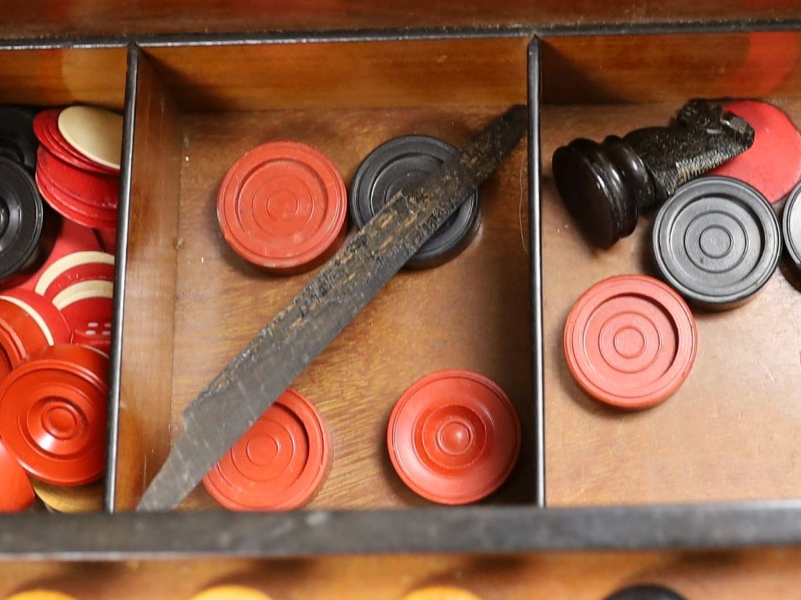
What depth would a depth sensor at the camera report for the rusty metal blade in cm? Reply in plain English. Looks like 33.9 cm.
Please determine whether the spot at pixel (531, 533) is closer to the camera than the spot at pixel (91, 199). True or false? true
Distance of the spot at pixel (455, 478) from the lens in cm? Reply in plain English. About 34.8 cm from the camera.
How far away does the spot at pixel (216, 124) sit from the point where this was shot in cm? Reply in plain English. I'd say 37.8 cm.
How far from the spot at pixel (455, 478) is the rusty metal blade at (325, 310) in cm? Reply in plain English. I'd say 4.6 cm.
